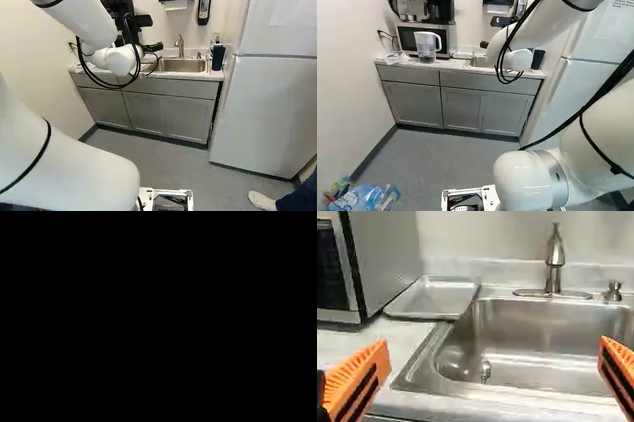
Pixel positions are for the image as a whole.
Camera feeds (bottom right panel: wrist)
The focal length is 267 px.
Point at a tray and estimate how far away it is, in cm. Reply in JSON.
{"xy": [433, 298], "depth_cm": 84.8}
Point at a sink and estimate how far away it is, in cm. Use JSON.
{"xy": [543, 351], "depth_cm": 87.6}
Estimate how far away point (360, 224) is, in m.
0.62
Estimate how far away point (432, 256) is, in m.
1.01
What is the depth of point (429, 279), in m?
0.98
